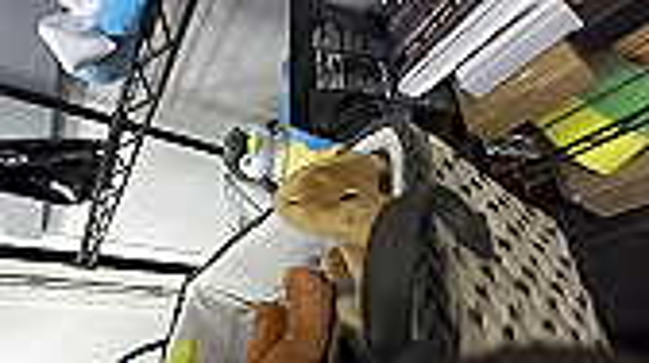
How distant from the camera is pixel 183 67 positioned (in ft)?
2.15

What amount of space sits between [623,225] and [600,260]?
9.5 cm

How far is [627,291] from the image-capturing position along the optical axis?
73.7cm

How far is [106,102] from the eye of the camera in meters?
0.75

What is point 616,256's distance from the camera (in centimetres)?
76.6

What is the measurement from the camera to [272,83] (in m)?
0.73

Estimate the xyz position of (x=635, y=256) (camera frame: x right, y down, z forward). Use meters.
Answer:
(0.700, 0.158, 0.730)

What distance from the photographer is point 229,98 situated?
2.459 ft

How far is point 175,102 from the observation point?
73.3 centimetres

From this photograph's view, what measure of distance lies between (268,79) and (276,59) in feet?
0.16

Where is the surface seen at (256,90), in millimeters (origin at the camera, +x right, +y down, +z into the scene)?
(-127, -205, 737)

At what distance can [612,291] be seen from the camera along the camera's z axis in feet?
2.49

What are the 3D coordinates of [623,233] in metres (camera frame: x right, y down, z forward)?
(0.705, 0.112, 0.762)

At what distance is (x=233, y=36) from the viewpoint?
613mm

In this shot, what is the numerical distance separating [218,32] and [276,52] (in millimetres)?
117
